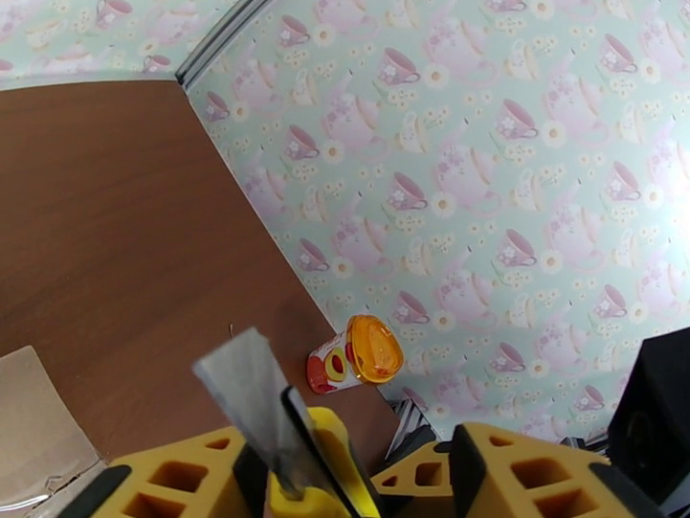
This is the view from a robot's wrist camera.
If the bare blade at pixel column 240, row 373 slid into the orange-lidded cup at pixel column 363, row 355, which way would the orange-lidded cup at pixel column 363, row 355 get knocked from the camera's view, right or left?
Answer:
Right.
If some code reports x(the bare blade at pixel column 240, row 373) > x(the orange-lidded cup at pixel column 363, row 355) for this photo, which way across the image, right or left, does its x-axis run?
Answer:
Left.
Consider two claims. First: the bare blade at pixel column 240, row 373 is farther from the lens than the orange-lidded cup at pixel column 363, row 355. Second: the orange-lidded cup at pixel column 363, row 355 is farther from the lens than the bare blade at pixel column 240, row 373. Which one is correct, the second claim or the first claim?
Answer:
The second claim.
